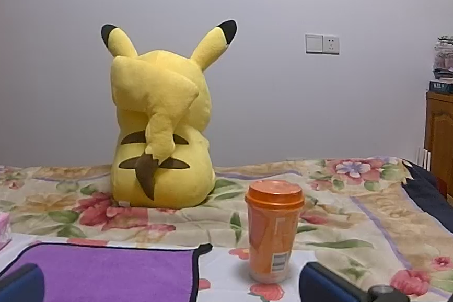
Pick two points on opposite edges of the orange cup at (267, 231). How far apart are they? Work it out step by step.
Physical span ~ 6.5 cm
Edges: (248, 231), (295, 231)
Apparent span = 295 - 248 = 47 px
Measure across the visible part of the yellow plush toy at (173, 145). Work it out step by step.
Physical span ~ 35.7 cm
Edges: (170, 52), (175, 208)
Apparent span = sqrt((175 - 170)**2 + (208 - 52)**2) = 156 px
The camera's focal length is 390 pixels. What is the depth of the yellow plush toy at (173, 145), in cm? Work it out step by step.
Distance from the camera = focal length * physical span / apparent span = 390 * 35.7 / 156 = 89.3 cm
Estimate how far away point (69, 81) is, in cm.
185.4
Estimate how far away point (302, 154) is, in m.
1.834
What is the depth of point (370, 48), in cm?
164.6
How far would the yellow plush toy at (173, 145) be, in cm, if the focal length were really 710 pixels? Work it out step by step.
Distance from the camera = focal length * physical span / apparent span = 710 * 35.7 / 156 = 162.5 cm
